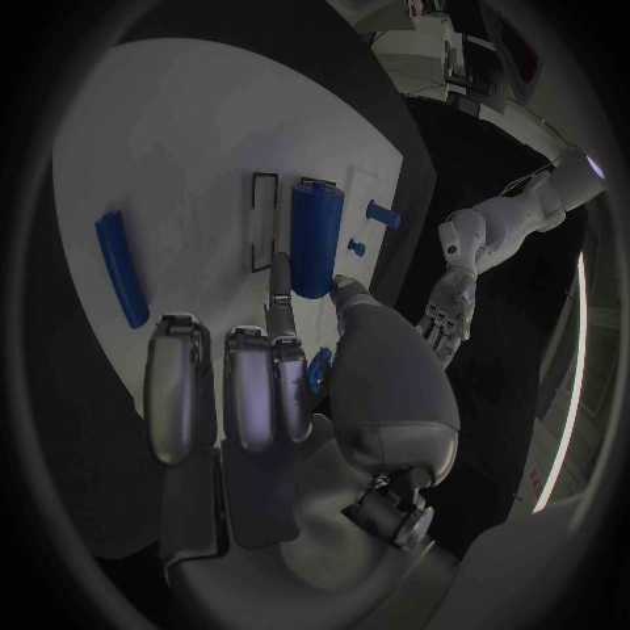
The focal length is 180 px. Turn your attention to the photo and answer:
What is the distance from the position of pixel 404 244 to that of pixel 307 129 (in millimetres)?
446

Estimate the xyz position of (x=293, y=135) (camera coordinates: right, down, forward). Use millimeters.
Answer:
(-13, -107, 106)

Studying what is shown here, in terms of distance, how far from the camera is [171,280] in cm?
9.0

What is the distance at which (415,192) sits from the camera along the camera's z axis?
0.359 meters

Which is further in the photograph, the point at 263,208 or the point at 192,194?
the point at 263,208

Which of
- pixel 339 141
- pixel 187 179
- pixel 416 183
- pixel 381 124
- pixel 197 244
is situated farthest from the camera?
pixel 416 183

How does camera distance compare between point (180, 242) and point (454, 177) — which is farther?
point (454, 177)

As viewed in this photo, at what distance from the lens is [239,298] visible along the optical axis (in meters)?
0.138

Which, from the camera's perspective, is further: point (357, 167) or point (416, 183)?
point (416, 183)

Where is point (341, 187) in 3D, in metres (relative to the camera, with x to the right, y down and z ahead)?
(0.032, -0.108, 0.167)

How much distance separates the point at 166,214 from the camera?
2.86 inches

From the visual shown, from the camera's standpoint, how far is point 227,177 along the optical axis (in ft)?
0.297

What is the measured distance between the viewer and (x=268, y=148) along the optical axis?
99 millimetres

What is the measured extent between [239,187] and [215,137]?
0.031 m

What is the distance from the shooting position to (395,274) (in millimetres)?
504

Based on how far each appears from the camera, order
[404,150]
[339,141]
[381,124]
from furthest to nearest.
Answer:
1. [404,150]
2. [381,124]
3. [339,141]

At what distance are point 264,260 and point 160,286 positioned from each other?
75 millimetres

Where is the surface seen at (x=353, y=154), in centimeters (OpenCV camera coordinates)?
(4.6, -13.8, 15.7)

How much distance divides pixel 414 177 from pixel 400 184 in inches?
3.49

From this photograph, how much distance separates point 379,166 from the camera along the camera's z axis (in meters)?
0.200

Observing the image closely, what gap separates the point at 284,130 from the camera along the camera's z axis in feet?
0.327

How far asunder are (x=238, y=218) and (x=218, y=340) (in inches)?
3.18

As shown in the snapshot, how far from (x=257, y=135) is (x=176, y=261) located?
0.083m
